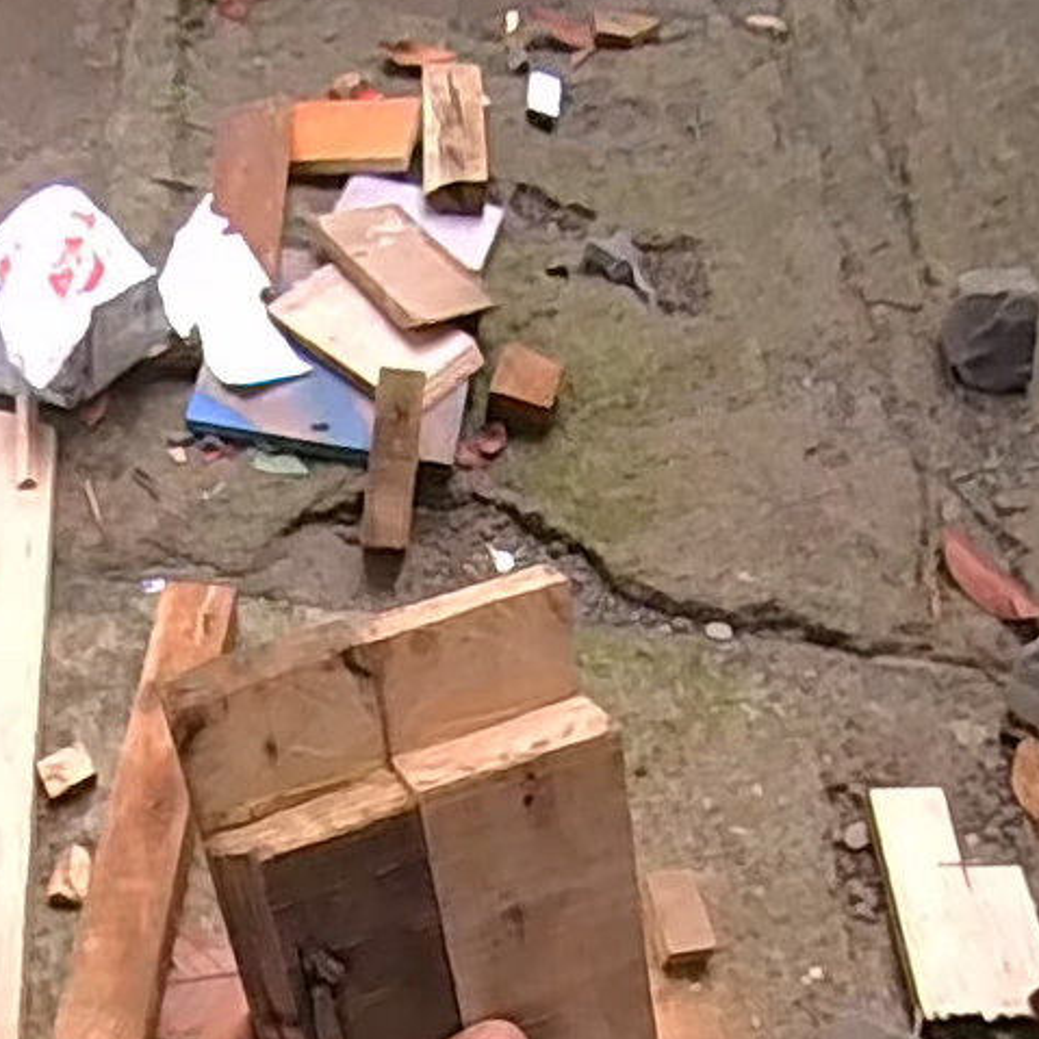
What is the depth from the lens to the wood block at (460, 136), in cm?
140.8
